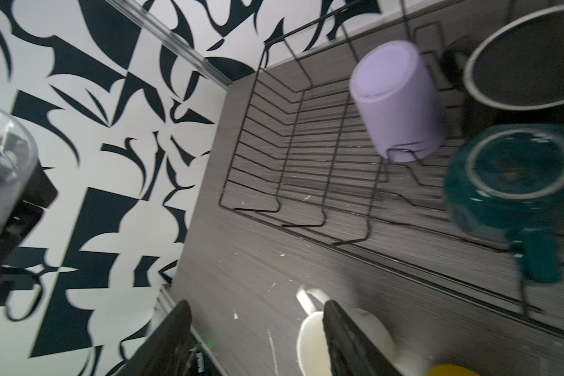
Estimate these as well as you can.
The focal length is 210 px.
Considering only the dark-green mug at (508, 180) and the white mug at (312, 345), is the white mug at (312, 345) in the foreground or the background? -> the background
Would it be wrong to deny that the white mug at (312, 345) is to the right of the dark-green mug at (508, 180), from the camera's perspective? -> no
Would the dark-green mug at (508, 180) appear on the right or left if this photo were shown mirrored? -> left
Which of the dark-green mug at (508, 180) or the white mug at (312, 345) survives longer if the picture is cropped upward from its bottom? -> the dark-green mug
If objects were handed over in order from the top of the image to the bottom, which of the dark-green mug at (508, 180) or the white mug at (312, 345) would be handed over last? -> the white mug
